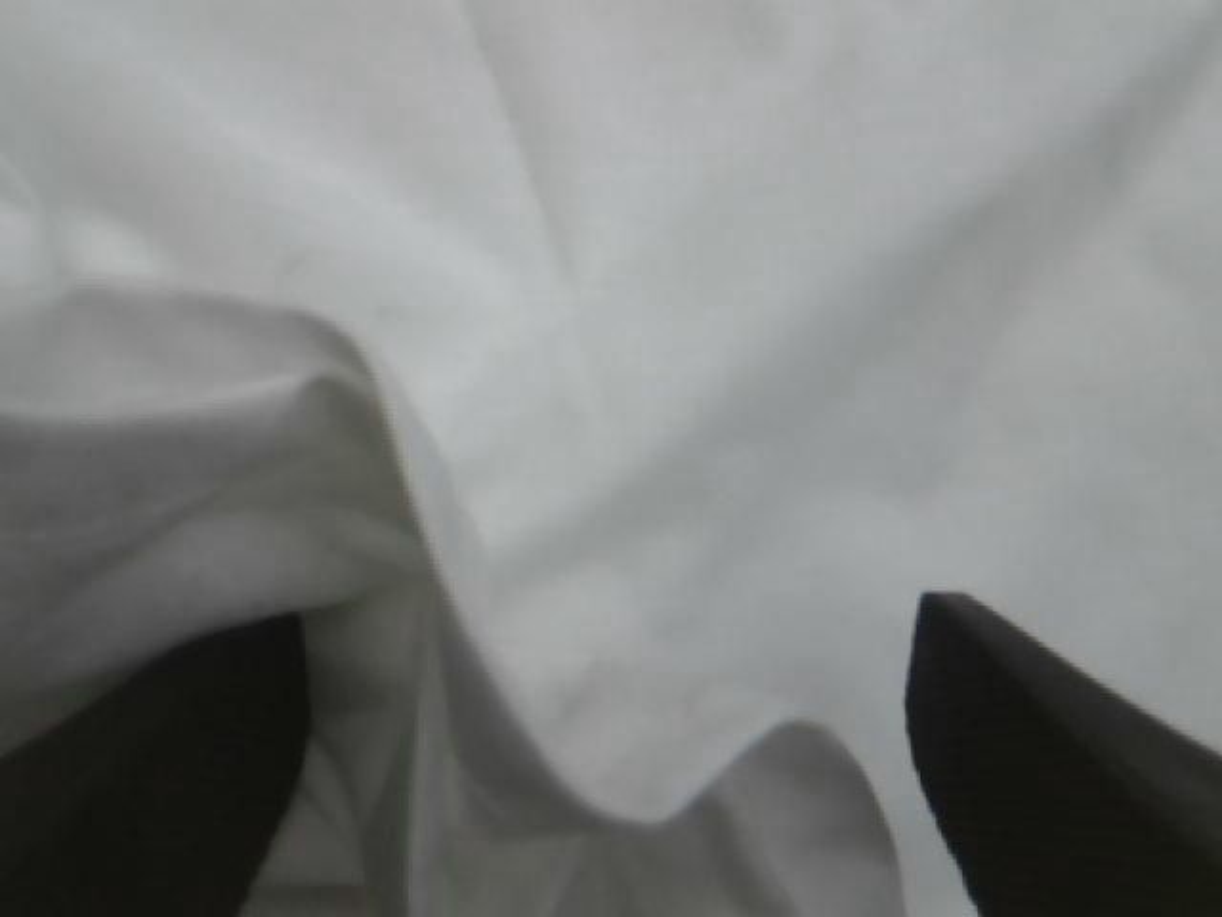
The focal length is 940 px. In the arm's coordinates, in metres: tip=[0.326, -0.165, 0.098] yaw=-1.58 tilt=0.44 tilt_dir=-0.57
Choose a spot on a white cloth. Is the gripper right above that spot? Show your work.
White cloth: at (770, 319)
Going straight down, the gripper lands at: (588, 634)
Offset right in the picture ≈ 0.030 m
Offset up in the picture ≈ 0.044 m
Picture right, in the arm's axes = (cos(yaw), sin(yaw)) = (cos(-1.58), sin(-1.58)) = (-0.009, -1.000)
Picture up, in the arm's axes = (-sin(yaw), cos(yaw)) = (1.000, -0.009)
Move = offset right · picture right + offset up · picture up = 0.030 · (-0.009, -1.000) + 0.044 · (1.000, -0.009) = (0.044, -0.030) m
Goal = tip + move = (0.326, -0.165) + (0.044, -0.030) = (0.370, -0.195) m
Length of the move = √(0.044² + (-0.030)²) = 0.053 m
Lined up (within 0.02 m)? 0.053 ≥ 0.02, so no
